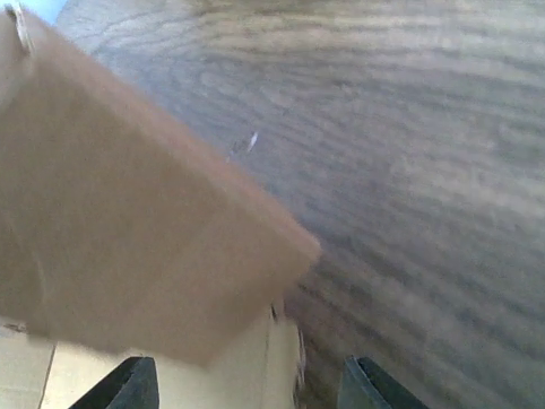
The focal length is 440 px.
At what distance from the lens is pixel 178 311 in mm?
132

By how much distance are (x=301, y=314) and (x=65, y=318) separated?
3.52 inches

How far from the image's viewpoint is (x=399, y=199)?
0.553ft

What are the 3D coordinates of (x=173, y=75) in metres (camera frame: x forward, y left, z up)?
(0.317, 0.072, 0.093)

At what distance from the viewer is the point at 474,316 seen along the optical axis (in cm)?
13.7

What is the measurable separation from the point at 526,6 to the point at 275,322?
0.150 meters

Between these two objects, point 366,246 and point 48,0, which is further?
point 48,0

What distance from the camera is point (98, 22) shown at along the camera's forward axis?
0.469m

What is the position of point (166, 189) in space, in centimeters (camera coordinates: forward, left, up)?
(11.1, 2.7, 0.4)

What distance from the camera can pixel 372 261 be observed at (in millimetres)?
164

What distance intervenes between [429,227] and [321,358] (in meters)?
0.060

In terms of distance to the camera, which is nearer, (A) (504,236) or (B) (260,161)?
(A) (504,236)

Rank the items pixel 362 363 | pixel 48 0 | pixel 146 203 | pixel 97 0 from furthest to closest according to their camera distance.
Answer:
pixel 48 0, pixel 97 0, pixel 146 203, pixel 362 363

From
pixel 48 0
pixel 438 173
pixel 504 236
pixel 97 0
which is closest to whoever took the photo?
pixel 504 236

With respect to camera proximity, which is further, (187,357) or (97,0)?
(97,0)

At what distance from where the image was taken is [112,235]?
0.360 ft

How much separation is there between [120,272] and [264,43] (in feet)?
0.625

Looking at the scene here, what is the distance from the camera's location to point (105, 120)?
0.097m

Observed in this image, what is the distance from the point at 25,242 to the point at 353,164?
0.427 ft

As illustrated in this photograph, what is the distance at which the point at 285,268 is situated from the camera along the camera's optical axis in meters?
0.142

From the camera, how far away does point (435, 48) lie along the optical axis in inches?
7.43

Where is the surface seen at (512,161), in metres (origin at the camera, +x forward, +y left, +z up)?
(0.151, -0.079, 0.014)

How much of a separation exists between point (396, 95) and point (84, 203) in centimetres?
13.8
